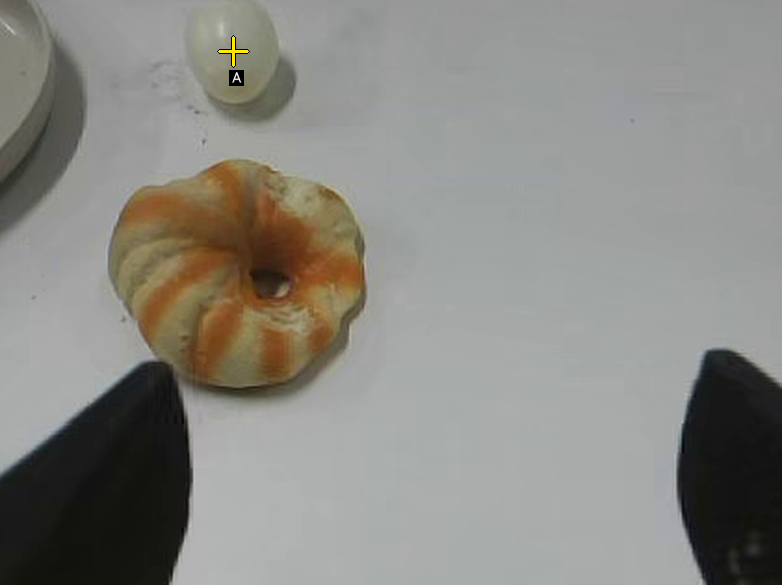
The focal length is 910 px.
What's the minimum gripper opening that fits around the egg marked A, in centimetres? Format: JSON {"value_cm": 4.5}
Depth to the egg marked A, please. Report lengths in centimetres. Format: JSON {"value_cm": 45.7}
